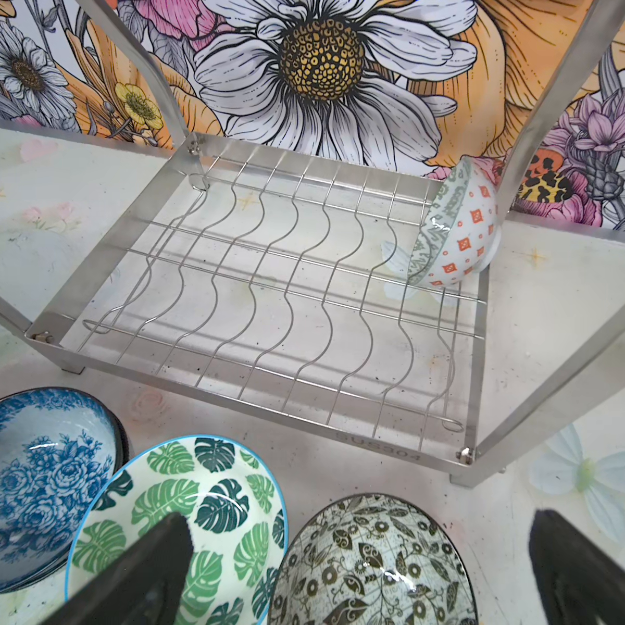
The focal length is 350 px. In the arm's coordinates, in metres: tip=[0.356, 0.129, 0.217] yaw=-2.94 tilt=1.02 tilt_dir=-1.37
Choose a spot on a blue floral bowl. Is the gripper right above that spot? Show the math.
Blue floral bowl: at (32, 457)
Spot straight below the gripper: (353, 550)
Gap right in the picture ≈ -0.245 m
Gap up in the picture ≈ 0.058 m
Picture right, in the arm's axes = (cos(yaw), sin(yaw)) = (cos(-2.94), sin(-2.94)) = (-0.980, -0.200)
Picture up, in the arm's axes = (-sin(yaw), cos(yaw)) = (0.200, -0.980)
Move = gap right * picture right + gap up * picture up = -0.245 * (-0.980, -0.200) + 0.058 * (0.200, -0.980) = (0.252, -0.008) m
New position = tip + move = (0.356, 0.129) + (0.252, -0.008) = (0.608, 0.121) m
Length of the move = sqrt(0.252^2 + (-0.008)^2) = 0.252 m
Lined up (within 0.02 m)? 0.252 >= 0.02, so no
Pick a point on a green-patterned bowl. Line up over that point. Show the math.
Green-patterned bowl: at (198, 476)
Spot straight below the gripper: (353, 550)
Gap right in the picture ≈ -0.114 m
Gap up in the picture ≈ 0.044 m
Picture right, in the arm's axes = (cos(yaw), sin(yaw)) = (cos(-2.94), sin(-2.94)) = (-0.980, -0.200)
Picture up, in the arm's axes = (-sin(yaw), cos(yaw)) = (0.200, -0.980)
Move = gap right * picture right + gap up * picture up = -0.114 * (-0.980, -0.200) + 0.044 * (0.200, -0.980) = (0.121, -0.020) m
New position = tip + move = (0.356, 0.129) + (0.121, -0.020) = (0.477, 0.109) m
Length of the move = sqrt(0.121^2 + (-0.020)^2) = 0.123 m
Already lined up (within 0.02 m)? 0.123 >= 0.02, so no
